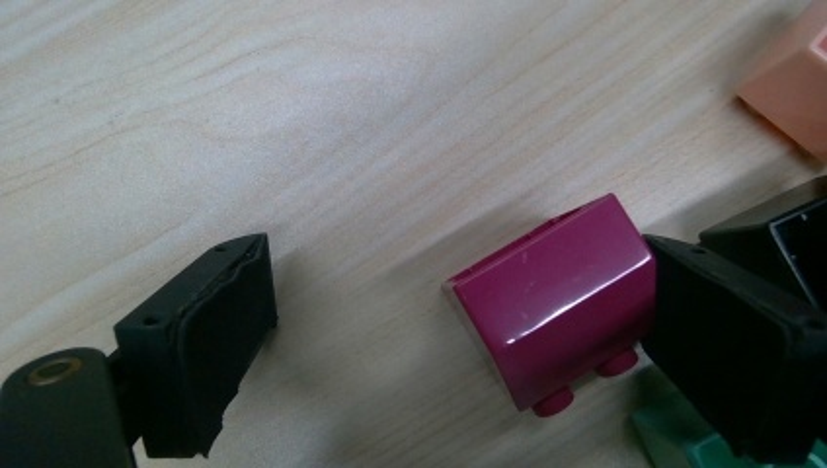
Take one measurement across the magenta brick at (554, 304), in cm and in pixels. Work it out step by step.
Physical size ≈ 3.3 cm
Endpoints: (485, 346), (649, 248)
Apparent size = √((649 - 485)² + (346 - 248)²) = 191 px
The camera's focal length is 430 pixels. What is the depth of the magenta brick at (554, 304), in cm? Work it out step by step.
Distance from the camera = focal length · physical size / apparent size = 430 · 3.3 / 191 = 7.4 cm
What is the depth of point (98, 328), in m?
0.102
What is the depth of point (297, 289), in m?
0.102
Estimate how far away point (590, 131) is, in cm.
10.4
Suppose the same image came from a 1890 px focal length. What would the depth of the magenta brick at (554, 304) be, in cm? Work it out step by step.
Distance from the camera = focal length · physical size / apparent size = 1890 · 3.3 / 191 = 32.7 cm
